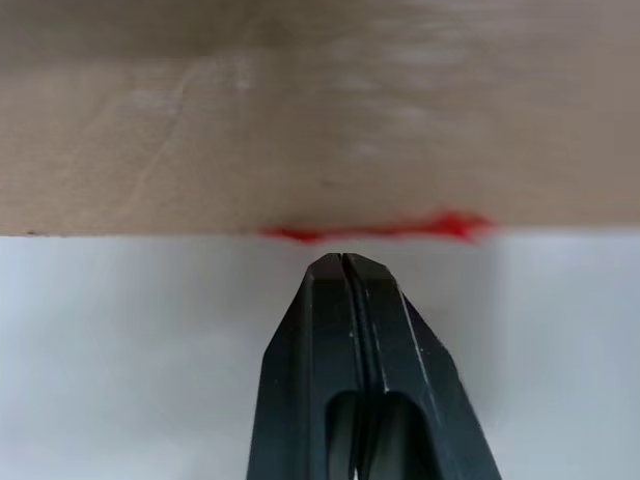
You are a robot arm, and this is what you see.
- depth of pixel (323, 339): 6 centimetres
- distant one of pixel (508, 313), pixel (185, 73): Pixel (508, 313)
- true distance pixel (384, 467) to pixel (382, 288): 3 centimetres
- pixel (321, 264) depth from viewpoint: 8 centimetres
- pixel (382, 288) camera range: 7 centimetres
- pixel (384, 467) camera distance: 6 centimetres
